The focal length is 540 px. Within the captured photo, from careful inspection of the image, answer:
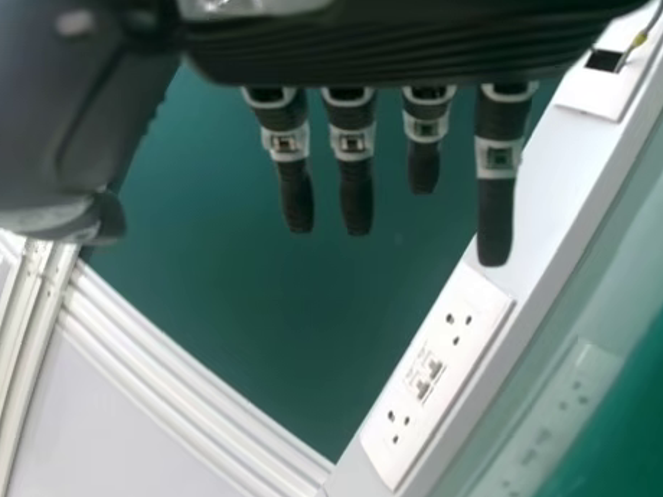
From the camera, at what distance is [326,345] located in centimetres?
54.5

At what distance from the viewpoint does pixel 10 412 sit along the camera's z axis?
0.666 metres

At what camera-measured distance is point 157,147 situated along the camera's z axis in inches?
22.92

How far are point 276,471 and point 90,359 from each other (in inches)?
10.36

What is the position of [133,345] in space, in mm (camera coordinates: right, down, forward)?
(-230, 112, 607)

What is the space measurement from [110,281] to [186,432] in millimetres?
195

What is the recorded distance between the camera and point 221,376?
1.892 ft

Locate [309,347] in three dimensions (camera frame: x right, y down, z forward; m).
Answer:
(-0.024, 0.102, 0.551)

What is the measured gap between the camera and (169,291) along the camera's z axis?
1.947 ft

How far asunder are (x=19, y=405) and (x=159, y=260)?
0.312m

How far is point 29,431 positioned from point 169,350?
0.278 meters

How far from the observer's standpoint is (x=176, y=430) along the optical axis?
1.940 ft

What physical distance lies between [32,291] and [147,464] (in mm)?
260

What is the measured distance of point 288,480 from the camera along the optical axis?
0.560 meters

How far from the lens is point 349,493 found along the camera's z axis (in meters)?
0.511

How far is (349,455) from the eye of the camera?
53.7 centimetres

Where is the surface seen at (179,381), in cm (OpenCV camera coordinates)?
(-17.1, 14.8, 58.9)

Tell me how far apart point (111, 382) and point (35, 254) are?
18.6 cm
